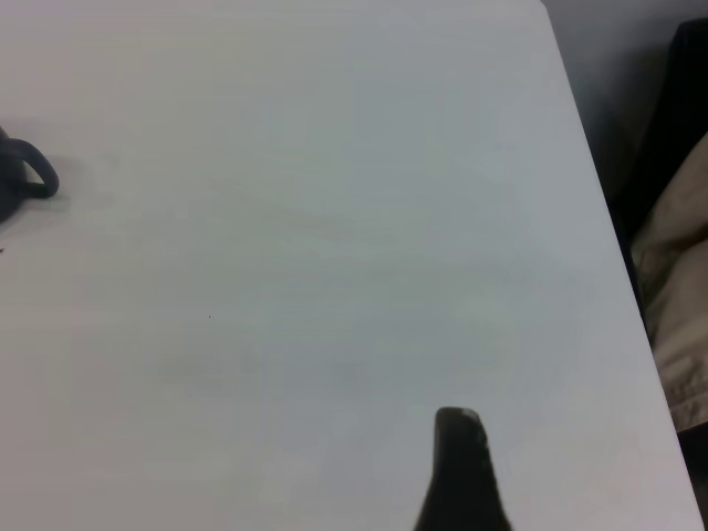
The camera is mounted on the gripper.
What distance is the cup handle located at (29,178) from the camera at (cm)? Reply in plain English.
The estimated depth of the cup handle located at (29,178) from the camera is 57.2 centimeters.
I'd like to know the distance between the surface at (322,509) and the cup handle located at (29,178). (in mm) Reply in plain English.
A straight line from the surface at (322,509) to the cup handle located at (29,178) would be 367 millimeters long.
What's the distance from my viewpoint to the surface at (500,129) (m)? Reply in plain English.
The camera is separated from the surface at (500,129) by 0.638 meters.
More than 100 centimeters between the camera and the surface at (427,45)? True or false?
False
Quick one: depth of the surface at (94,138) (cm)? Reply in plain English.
Looking through the camera, the surface at (94,138) is about 61.5 centimeters away.
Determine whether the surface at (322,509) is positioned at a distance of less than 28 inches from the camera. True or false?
True
